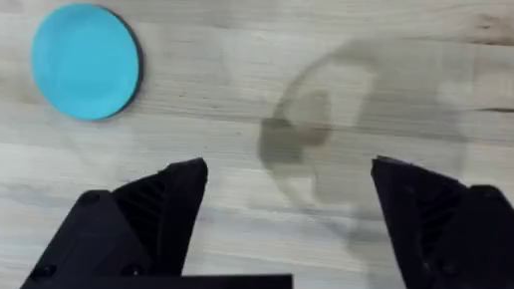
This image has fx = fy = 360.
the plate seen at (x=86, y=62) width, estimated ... 11.9 centimetres
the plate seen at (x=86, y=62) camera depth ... 36.9 centimetres
